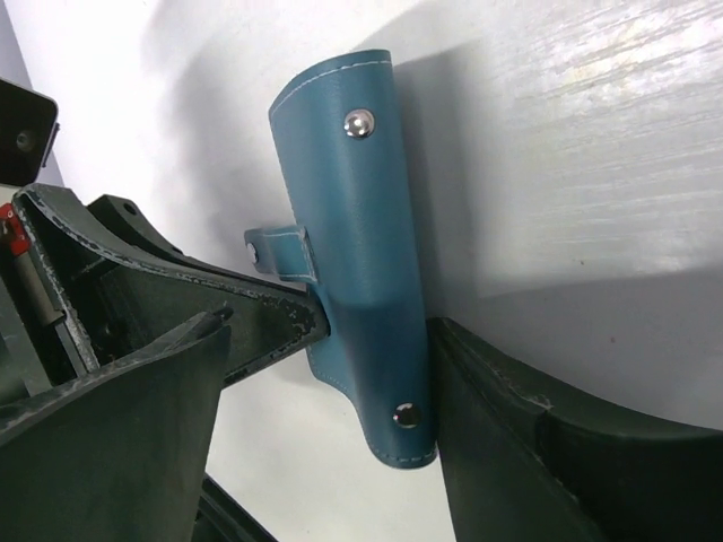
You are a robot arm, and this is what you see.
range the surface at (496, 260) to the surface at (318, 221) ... 0.05 meters
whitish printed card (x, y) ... not in frame
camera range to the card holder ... 0.12 meters
